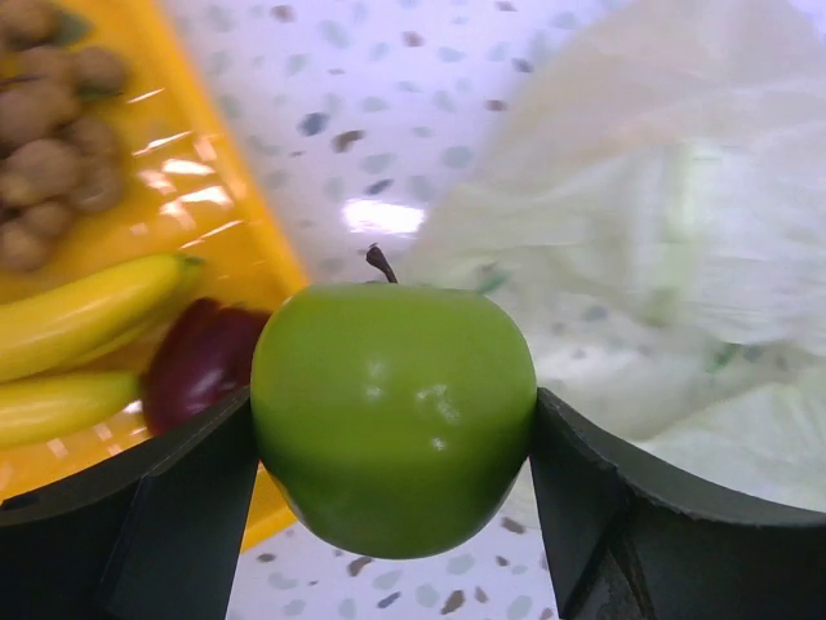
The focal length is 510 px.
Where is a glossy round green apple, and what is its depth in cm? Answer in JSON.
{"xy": [394, 413], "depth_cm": 10.4}
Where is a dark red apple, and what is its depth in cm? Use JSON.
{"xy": [200, 375], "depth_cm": 23.7}
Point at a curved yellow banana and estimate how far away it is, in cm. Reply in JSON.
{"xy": [78, 317], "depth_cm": 22.8}
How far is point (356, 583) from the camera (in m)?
0.33
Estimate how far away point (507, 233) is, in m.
0.29
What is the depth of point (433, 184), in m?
0.32
